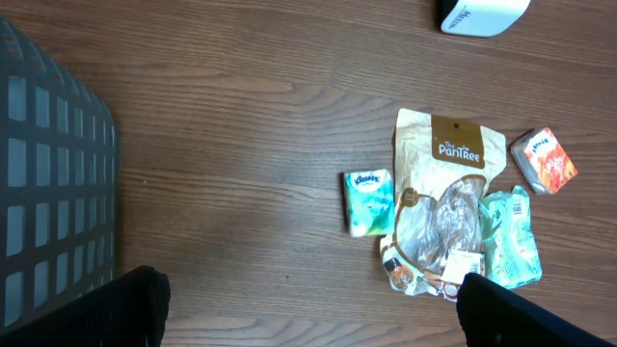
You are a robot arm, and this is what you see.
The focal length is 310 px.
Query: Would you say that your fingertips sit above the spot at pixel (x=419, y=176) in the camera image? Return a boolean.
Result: false
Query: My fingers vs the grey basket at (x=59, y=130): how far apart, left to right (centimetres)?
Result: 16.4 centimetres to the left
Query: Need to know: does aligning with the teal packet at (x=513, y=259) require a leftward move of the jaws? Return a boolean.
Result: false
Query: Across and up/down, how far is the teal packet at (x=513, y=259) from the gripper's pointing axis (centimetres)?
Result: 25.5 centimetres to the right, 19.5 centimetres down
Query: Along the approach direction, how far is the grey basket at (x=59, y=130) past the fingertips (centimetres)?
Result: 12.4 centimetres
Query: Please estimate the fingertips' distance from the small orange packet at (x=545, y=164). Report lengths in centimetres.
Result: 43.5 centimetres
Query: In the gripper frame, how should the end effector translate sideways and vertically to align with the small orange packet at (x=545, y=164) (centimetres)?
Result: 30.4 centimetres to the right, 9.3 centimetres down
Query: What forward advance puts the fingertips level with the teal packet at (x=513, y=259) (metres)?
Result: 0.233 metres
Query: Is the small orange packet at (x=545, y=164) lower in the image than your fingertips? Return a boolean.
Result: false
